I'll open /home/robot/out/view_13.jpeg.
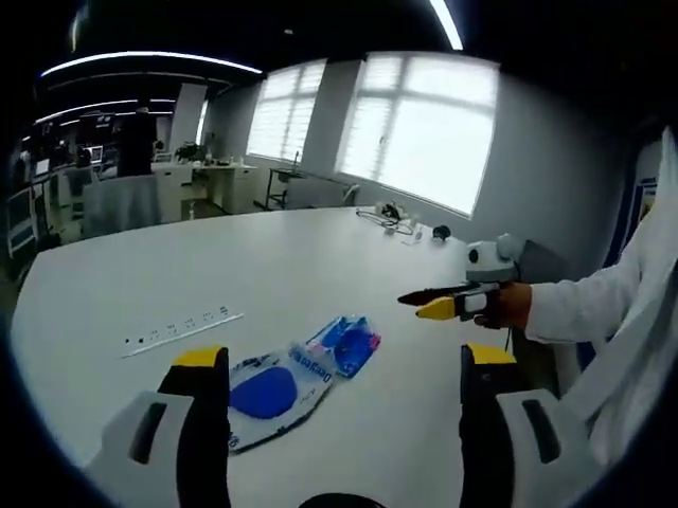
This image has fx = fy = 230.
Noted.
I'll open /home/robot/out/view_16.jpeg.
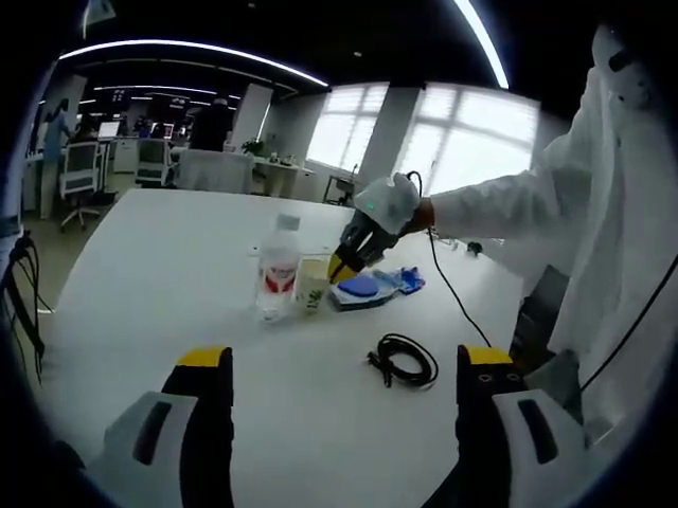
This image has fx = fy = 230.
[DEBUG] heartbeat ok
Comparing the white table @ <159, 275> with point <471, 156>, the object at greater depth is point <471, 156>.
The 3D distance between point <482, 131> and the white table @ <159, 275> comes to three hundred one centimetres.
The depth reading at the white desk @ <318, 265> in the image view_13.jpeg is seventy centimetres.
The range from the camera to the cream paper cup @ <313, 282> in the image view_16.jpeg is thirty-six centimetres.
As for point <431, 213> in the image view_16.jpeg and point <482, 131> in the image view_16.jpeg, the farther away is point <482, 131> in the image view_16.jpeg.
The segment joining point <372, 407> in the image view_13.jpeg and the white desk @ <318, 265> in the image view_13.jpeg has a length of forty-seven centimetres.
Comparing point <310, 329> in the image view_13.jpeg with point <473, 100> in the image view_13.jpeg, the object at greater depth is point <473, 100> in the image view_13.jpeg.
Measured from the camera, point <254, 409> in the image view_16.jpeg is nineteen centimetres away.
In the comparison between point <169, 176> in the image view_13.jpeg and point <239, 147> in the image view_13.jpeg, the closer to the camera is point <169, 176> in the image view_13.jpeg.
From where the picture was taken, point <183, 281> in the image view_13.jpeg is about forty-four centimetres away.
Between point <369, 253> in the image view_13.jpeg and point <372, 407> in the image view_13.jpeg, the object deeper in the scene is point <369, 253> in the image view_13.jpeg.
